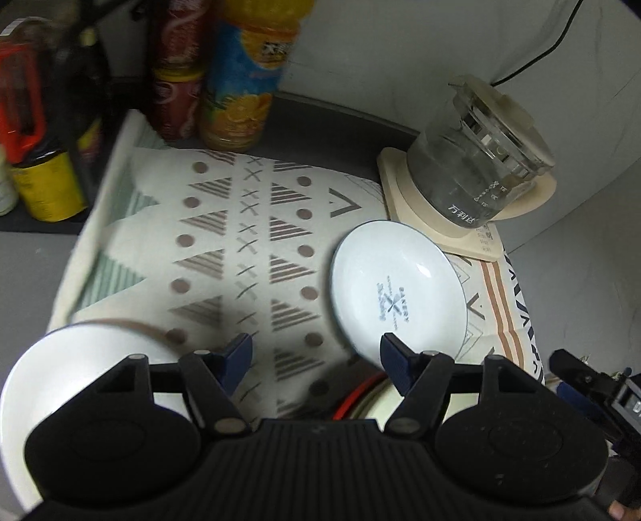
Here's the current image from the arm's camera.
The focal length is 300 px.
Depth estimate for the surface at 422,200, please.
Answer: about 35 cm
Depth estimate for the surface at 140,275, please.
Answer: about 23 cm
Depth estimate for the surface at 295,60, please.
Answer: about 31 cm
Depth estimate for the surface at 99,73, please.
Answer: about 18 cm
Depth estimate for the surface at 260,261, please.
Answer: about 28 cm
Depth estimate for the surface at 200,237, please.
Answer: about 27 cm
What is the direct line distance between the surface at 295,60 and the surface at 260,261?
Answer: about 26 cm
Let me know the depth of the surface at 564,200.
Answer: about 66 cm
